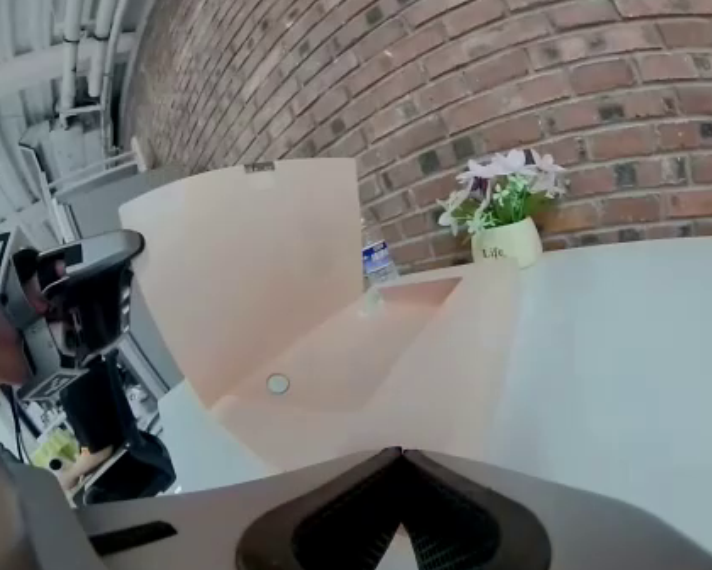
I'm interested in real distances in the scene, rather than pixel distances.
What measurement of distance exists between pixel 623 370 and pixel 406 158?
1.779 ft

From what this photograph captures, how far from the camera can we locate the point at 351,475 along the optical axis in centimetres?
7.5

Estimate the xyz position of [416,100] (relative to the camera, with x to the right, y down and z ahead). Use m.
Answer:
(0.108, -0.380, 0.465)

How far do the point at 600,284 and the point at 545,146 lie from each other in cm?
27.3

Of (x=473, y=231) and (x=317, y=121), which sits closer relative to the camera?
(x=473, y=231)

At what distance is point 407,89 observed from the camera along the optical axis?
0.463 m

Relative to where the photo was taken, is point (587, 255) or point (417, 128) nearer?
point (587, 255)

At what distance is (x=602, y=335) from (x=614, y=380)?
0.065 m

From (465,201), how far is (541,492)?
1.385ft

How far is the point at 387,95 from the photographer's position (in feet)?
1.624

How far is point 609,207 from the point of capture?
318 mm

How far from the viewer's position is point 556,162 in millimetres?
353

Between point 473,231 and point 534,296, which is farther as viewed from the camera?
point 473,231

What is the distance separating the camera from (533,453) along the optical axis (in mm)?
118

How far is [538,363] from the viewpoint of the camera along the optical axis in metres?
0.186

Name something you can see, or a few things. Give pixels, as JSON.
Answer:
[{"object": "inner page", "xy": [368, 355]}]

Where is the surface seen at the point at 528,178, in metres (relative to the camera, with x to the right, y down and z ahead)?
(0.252, -0.170, 0.325)

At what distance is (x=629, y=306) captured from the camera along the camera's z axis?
0.181m
